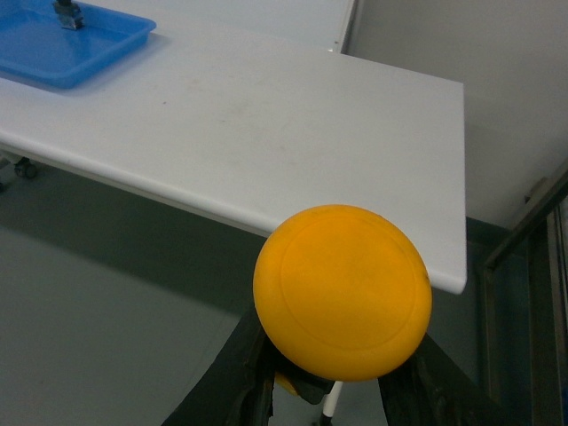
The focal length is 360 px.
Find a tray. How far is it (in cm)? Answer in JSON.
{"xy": [32, 21], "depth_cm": 67.5}
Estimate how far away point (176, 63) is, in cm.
62.5
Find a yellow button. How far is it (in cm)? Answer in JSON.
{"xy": [343, 293], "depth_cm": 7.0}
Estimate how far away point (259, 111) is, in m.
0.55
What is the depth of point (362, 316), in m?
0.07
